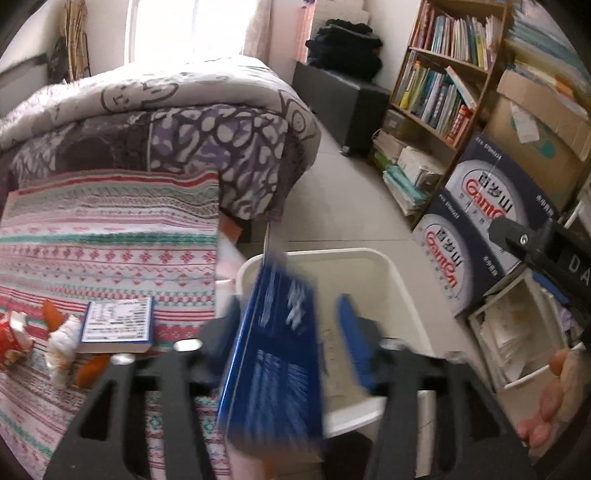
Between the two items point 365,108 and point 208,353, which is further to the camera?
point 365,108

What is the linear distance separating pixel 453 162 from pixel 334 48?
3.824 ft

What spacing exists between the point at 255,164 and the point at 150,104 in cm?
28.4

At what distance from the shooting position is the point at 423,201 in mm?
748

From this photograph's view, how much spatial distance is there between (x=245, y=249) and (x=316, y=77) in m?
1.39

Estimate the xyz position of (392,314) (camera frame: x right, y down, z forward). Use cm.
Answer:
(14.3, 10.8, 30.6)

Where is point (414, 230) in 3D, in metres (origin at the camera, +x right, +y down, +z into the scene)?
(0.453, -0.038, 0.797)

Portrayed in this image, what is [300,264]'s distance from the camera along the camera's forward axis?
303 mm

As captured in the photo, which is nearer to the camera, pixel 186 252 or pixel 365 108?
pixel 186 252

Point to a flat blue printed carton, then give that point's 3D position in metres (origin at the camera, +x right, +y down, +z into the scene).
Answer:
[272, 352], at (-0.009, 0.047, 0.089)

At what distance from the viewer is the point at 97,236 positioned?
0.24 meters

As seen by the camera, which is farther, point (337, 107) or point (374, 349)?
point (337, 107)

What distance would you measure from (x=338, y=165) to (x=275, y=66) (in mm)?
1624

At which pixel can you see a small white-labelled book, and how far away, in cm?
(117, 325), 16.2 cm

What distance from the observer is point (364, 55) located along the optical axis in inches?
45.54

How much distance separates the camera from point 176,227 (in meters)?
0.29

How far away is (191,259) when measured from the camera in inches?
10.24

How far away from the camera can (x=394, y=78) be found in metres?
1.14

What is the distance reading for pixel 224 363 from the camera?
0.242 ft
